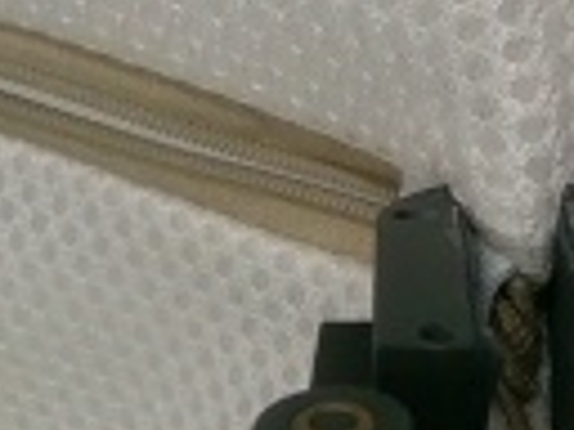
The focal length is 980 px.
Is the bag at (500, 208) less than 200 mm from the camera? Write 1 for yes and 0 for no.
1
Is point (535, 199) less than 200 mm from the camera? Write 1 for yes and 0 for no.
1
Is point (500, 159) less than 70 mm from the camera? Write 1 for yes and 0 for no.
0
Is point (482, 400) less than 40 mm from the camera? Write 1 for yes and 0 for no.
0
Is point (526, 311) less than 80 mm from the camera? Write 1 for yes and 0 for no.
0
Is point (544, 409) less than 200 mm from the camera? Write 1 for yes and 0 for no.
1
How far is point (526, 311) to the bag at (500, 208)?
~11 mm.
